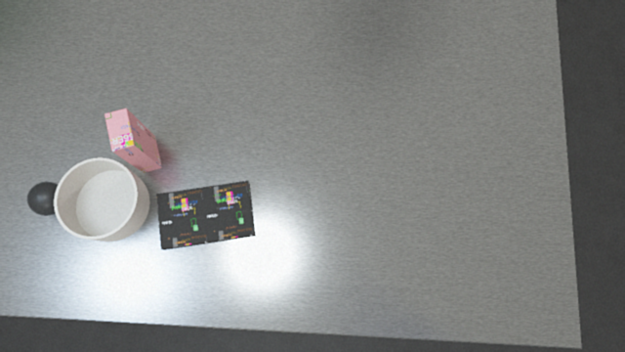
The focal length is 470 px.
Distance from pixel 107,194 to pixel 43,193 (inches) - 4.0 inches
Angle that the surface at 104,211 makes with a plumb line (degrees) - 90 degrees
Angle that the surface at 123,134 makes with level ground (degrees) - 0 degrees
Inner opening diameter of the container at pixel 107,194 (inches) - 5.1 inches
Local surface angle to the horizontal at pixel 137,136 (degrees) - 90 degrees
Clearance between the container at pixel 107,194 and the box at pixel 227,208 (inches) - 0.7 inches
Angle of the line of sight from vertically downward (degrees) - 14 degrees
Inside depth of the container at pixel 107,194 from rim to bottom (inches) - 2.5 inches
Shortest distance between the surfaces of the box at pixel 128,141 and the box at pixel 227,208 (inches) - 2.0 inches
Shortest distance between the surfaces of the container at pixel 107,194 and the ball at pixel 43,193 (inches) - 0.2 inches
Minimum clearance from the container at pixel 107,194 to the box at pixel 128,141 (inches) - 0.4 inches
